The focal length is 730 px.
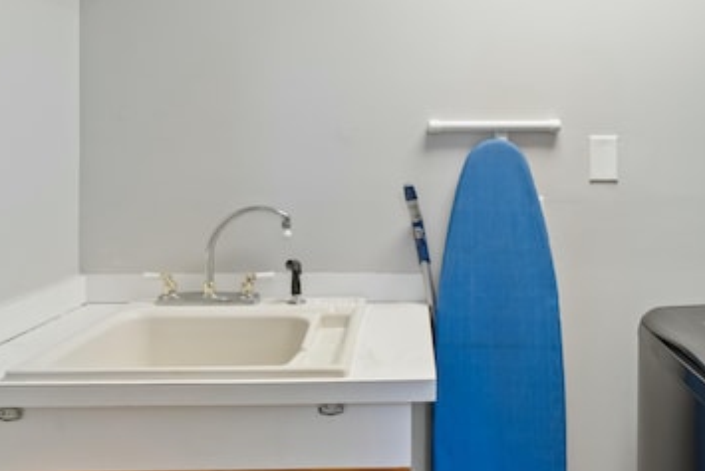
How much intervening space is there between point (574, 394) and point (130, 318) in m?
1.17

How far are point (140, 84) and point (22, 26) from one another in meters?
0.35

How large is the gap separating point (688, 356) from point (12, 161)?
1.50 meters

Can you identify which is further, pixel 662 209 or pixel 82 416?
pixel 662 209

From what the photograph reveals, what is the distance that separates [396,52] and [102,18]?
0.79 meters

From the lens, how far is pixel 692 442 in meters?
1.42

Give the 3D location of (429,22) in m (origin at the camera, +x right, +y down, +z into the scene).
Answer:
(0.21, -0.57, 1.92)

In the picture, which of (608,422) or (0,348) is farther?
(608,422)

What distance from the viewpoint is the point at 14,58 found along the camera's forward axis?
169 cm

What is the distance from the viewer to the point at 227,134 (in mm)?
2001

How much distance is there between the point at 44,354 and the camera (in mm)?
1552

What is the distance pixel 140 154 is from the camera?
2026mm

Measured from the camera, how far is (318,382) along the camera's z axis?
1367 millimetres

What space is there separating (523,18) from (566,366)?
95 centimetres

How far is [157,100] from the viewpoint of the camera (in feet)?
6.59

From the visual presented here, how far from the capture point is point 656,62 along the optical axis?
1.88m

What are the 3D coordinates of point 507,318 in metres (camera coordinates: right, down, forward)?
(0.40, 0.21, 1.88)

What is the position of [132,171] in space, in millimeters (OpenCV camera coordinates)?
(-587, -176, 2033)

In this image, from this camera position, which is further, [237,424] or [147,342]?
[147,342]

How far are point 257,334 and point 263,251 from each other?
0.24 meters

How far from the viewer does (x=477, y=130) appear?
1927 millimetres
